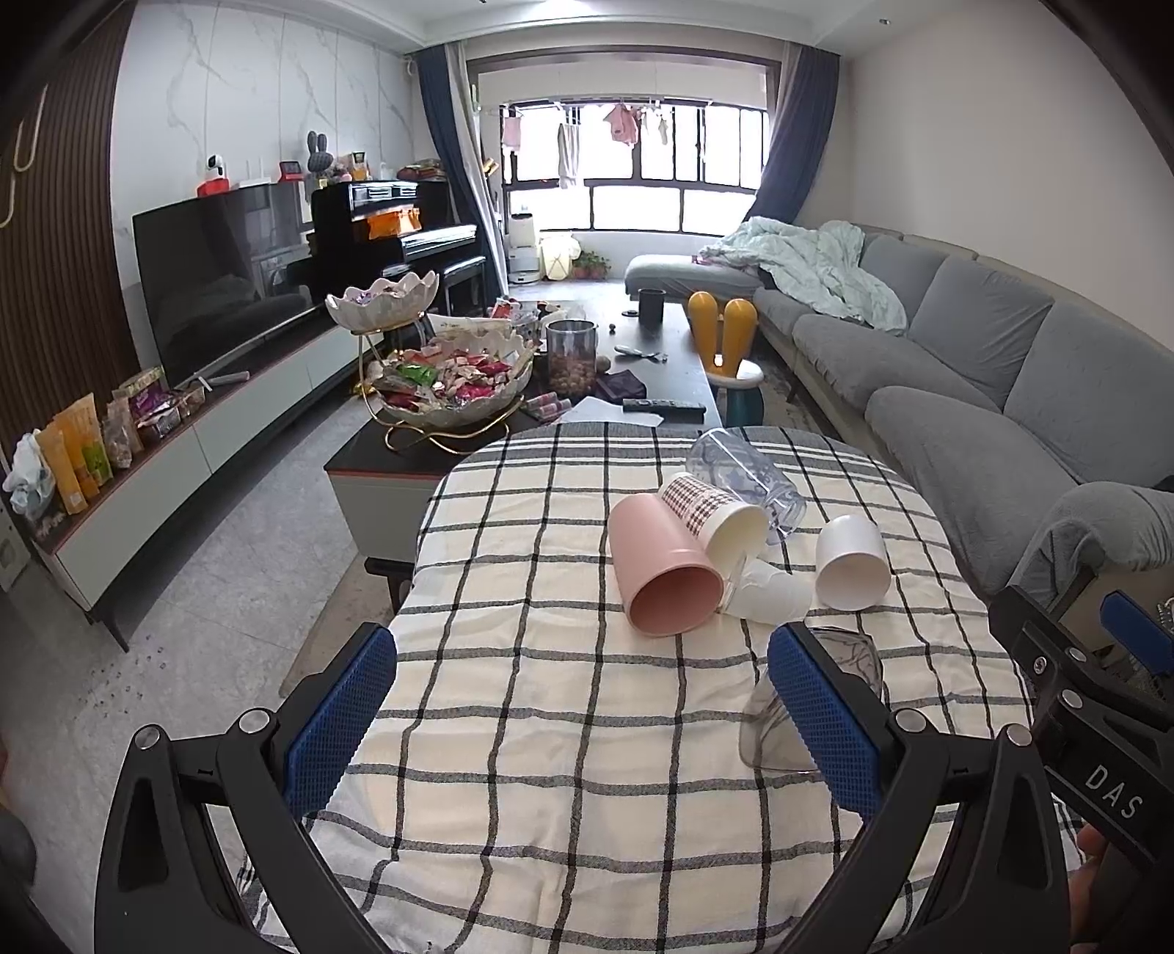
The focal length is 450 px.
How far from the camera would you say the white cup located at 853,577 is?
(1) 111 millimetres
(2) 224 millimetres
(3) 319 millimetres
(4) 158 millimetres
(3) 319 millimetres
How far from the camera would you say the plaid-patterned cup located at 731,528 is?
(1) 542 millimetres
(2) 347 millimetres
(2) 347 millimetres
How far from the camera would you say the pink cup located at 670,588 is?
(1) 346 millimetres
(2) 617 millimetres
(1) 346 millimetres
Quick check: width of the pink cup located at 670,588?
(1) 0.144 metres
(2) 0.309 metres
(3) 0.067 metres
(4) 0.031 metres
(3) 0.067 metres
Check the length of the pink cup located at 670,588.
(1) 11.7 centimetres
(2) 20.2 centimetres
(1) 11.7 centimetres
